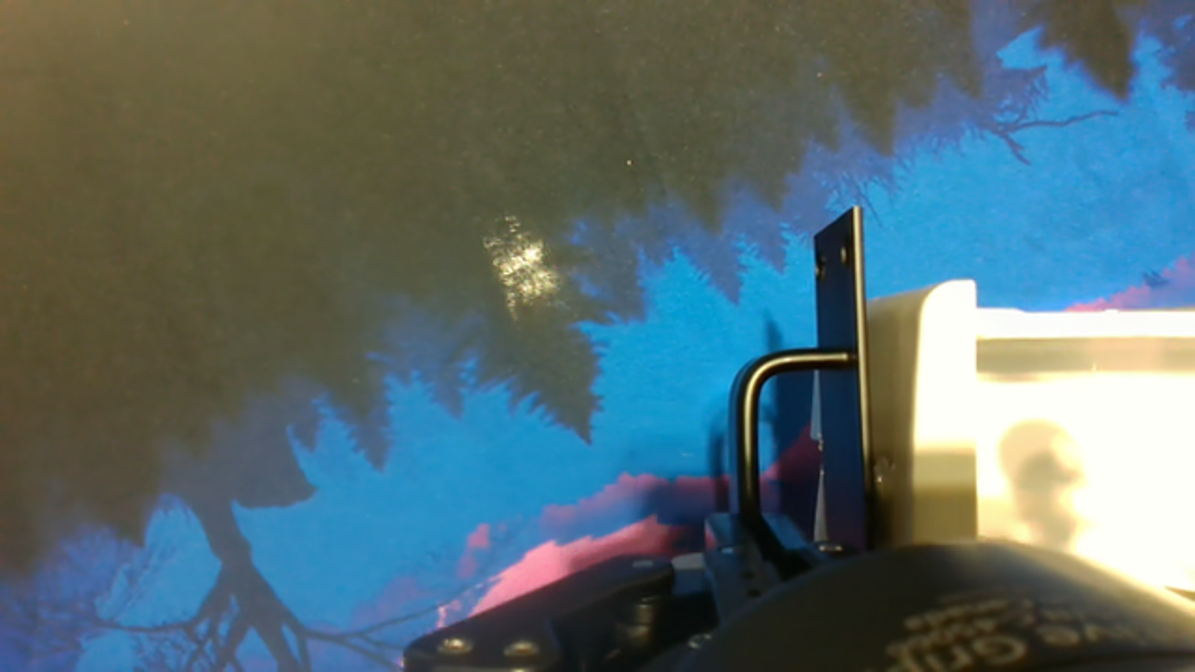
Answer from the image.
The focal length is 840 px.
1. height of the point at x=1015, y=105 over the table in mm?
0 mm
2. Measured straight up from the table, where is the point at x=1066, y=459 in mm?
71 mm
